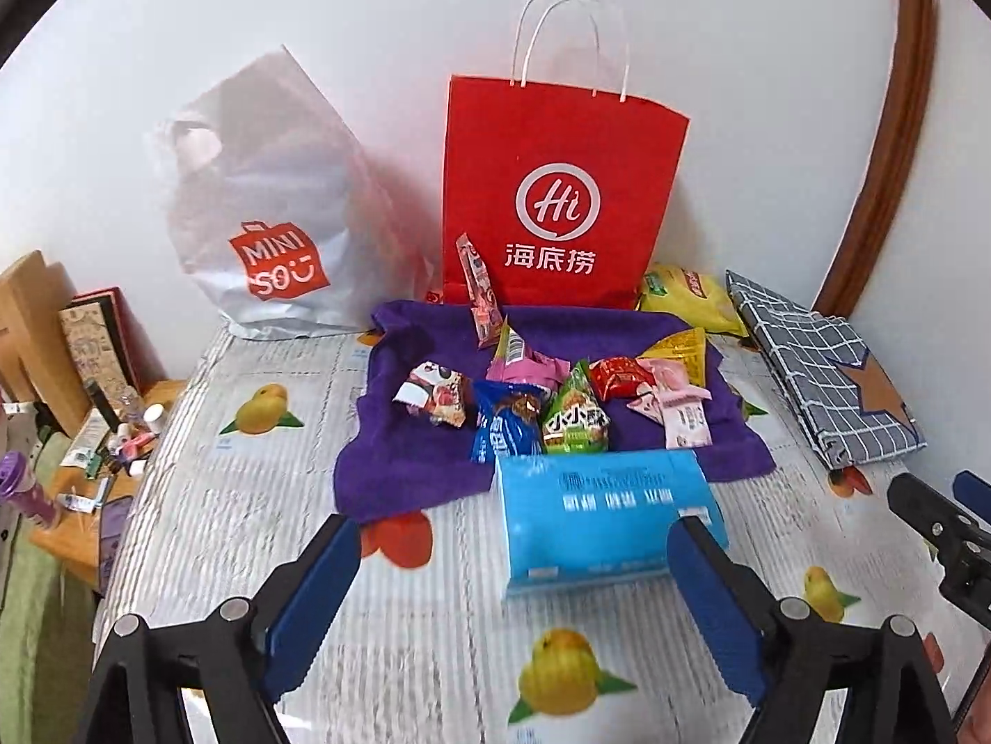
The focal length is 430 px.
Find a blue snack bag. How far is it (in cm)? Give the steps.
Location: (507, 421)
Edge pixels: (477, 421), (538, 423)
Size in pixels = sqrt((538 - 477)^2 + (423 - 421)^2) = 61 px
Physical size ≈ 4.4 cm
Depth = focal length * physical size / size in pixels = 430 * 4.4 / 61 = 31.0 cm
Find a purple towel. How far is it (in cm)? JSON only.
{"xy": [403, 462], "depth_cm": 29.5}
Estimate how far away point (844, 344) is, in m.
0.528
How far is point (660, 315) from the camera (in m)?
0.480
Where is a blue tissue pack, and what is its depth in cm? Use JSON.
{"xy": [584, 519], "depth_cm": 25.6}
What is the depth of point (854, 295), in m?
0.574
